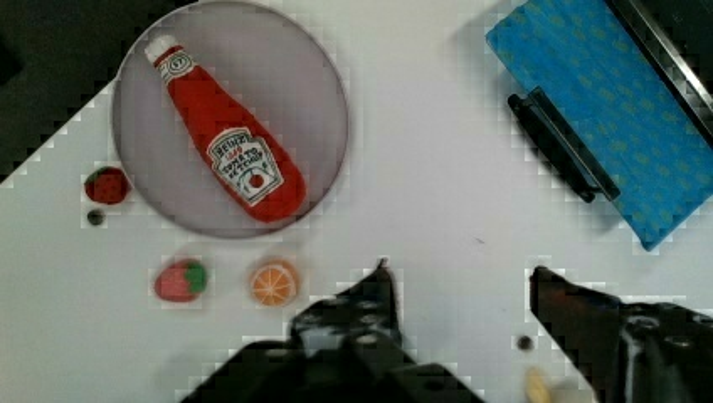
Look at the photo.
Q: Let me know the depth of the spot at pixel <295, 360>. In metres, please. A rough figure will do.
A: 0.10 metres, roughly.
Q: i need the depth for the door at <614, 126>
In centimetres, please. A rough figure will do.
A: Its depth is about 55 centimetres.
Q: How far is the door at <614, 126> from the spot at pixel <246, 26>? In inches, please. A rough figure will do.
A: approx 16 inches
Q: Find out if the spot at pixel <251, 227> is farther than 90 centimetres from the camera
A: nope
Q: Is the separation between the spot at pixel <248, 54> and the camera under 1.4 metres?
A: yep
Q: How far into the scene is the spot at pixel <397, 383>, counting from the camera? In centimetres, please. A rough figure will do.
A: The spot at pixel <397, 383> sits about 8 centimetres away.
